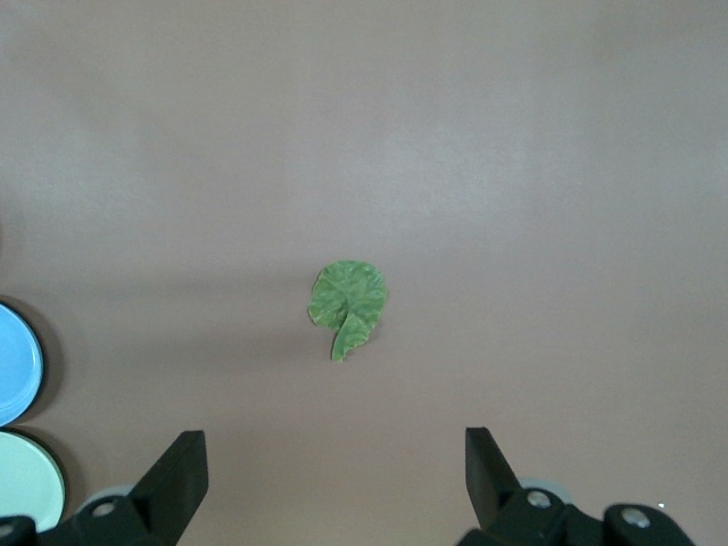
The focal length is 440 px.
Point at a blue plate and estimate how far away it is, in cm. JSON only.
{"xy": [21, 358], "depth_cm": 63.9}
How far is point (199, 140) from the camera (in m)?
0.61
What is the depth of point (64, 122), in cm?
60.6
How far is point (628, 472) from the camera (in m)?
0.67
